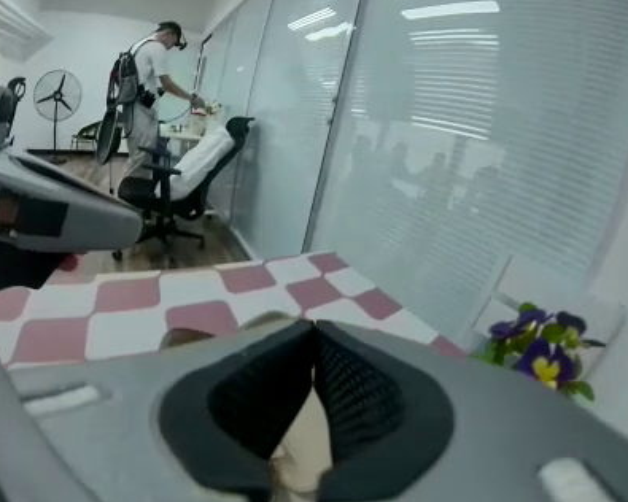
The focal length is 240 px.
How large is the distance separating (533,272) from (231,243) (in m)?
1.969

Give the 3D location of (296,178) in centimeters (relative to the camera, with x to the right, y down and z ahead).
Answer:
(-9.8, -39.7, 128.0)

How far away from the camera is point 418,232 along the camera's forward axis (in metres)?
0.784

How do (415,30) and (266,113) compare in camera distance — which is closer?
(415,30)

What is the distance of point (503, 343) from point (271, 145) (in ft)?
5.103

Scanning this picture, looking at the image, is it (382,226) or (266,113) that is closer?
(382,226)

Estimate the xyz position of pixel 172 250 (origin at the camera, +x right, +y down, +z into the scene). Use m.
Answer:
(-1.089, 0.024, 1.717)

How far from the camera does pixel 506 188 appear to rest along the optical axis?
0.541 metres

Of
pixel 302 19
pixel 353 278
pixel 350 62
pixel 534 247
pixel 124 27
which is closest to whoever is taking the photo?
pixel 353 278

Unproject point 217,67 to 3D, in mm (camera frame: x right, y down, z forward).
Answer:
(-1248, -2248, 2330)

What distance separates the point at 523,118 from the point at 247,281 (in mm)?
781

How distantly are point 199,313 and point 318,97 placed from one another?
115.6cm

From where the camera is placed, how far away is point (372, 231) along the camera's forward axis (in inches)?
37.06

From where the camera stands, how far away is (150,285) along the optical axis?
1.010 feet

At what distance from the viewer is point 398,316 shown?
0.370m

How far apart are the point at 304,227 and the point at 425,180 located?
697 mm

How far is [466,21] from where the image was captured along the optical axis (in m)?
0.471

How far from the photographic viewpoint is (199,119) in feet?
6.050

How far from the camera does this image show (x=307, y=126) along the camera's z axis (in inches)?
45.22

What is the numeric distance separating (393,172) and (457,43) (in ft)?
1.653

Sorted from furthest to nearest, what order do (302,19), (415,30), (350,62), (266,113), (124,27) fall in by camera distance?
(124,27)
(266,113)
(302,19)
(350,62)
(415,30)

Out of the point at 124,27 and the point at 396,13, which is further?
the point at 124,27

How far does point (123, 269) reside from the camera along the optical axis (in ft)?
4.575
